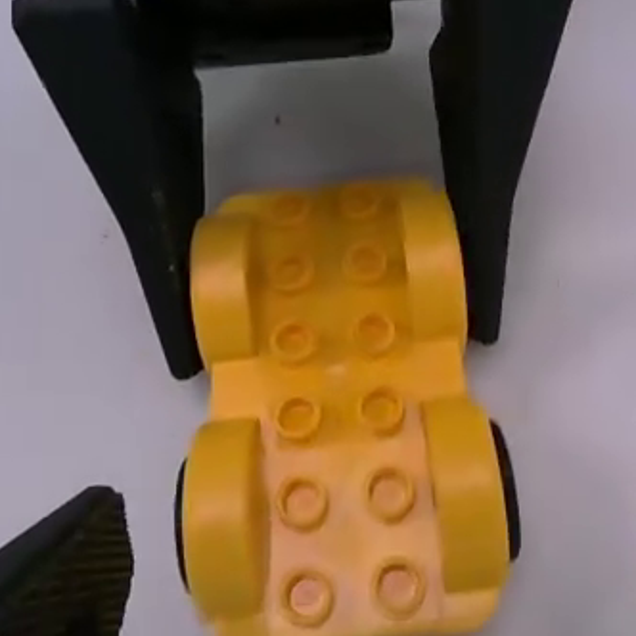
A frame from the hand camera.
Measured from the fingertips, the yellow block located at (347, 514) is 1.6 in away.
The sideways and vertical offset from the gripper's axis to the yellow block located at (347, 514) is 0.3 in left and 1.1 in down.
